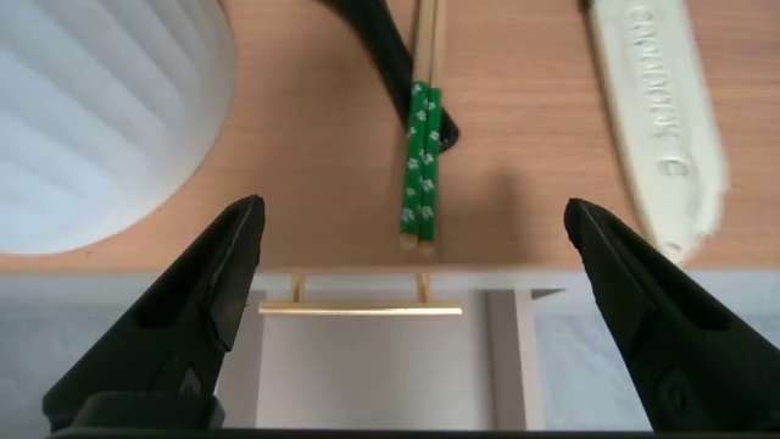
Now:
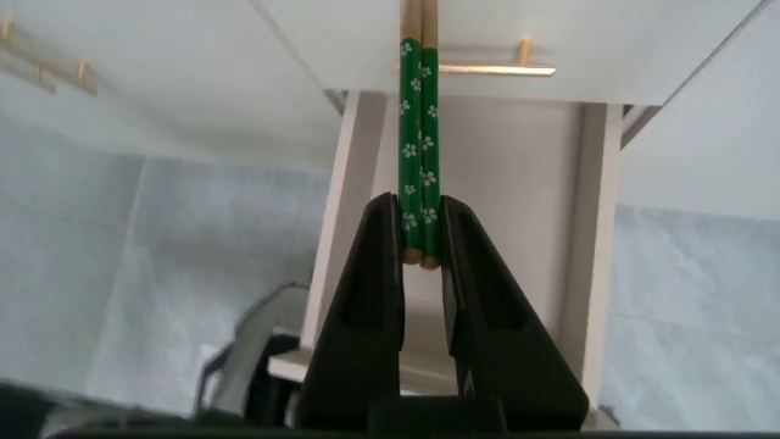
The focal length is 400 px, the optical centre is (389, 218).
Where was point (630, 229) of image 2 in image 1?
[546, 338]
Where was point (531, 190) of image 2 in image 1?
[450, 357]
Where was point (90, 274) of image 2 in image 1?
out of view
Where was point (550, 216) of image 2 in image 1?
[475, 386]
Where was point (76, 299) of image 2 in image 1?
out of view
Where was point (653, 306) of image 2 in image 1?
[584, 420]
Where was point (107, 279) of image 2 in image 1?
out of view
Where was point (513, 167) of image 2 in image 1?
[427, 335]
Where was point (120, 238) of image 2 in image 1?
out of view
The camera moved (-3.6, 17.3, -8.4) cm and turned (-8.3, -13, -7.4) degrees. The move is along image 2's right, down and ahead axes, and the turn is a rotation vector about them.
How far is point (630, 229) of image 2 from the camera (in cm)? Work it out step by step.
In image 1: (546, 338)
Lens distortion: small
Without the rotation = (546, 338) rotated by (8.3, 13, 7.4) degrees = (639, 314)
Parallax in y = 314 - 229 = 85 px
Pixels from centre = 314 - 218 = 96 px
Depth = (focal length * move down - pixels from centre * move ahead) / parallax = (400 * 17.3 - 96 * (-8.4)) / 85 = (6920 - (-806.4)) / 85 = 7726.4 / 85 = 90.9 cm
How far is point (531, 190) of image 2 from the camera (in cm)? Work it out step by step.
In image 1: (450, 357)
Lens distortion: small
Without the rotation = (450, 357) rotated by (8.3, 13, 7.4) degrees = (528, 313)
Parallax in y = 313 - 190 = 123 px
Pixels from centre = 313 - 218 = 95 px
Depth = (focal length * move down - pixels from centre * move ahead) / parallax = (400 * 17.3 - 95 * (-8.4)) / 123 = (6920 - (-798)) / 123 = 7718 / 123 = 62.7 cm
